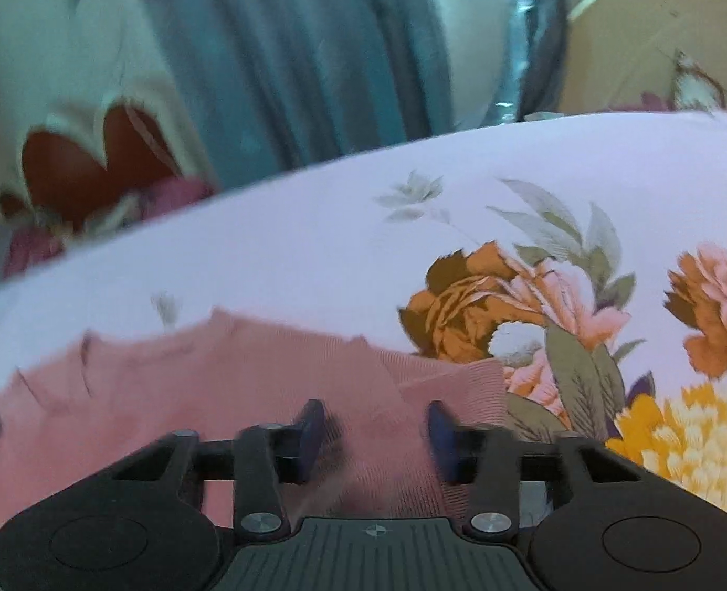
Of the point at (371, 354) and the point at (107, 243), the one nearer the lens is the point at (371, 354).
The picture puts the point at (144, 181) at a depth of 125 cm.
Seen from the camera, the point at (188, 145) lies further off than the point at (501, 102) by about 22 cm.
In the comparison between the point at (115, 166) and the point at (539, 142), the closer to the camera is the point at (539, 142).
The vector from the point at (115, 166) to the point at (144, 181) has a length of 14 cm.
